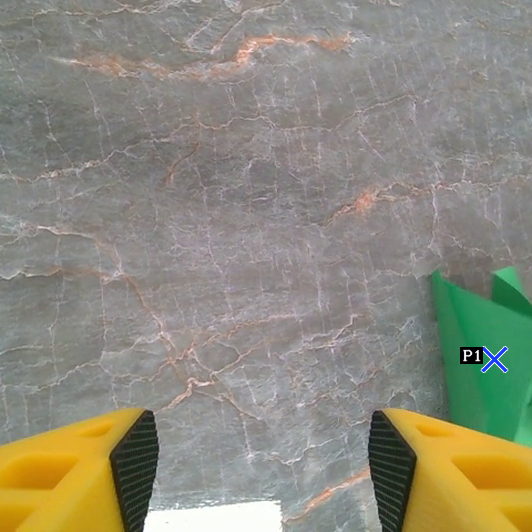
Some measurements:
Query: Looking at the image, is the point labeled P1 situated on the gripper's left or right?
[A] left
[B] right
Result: B
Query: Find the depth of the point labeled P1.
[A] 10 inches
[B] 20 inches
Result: A
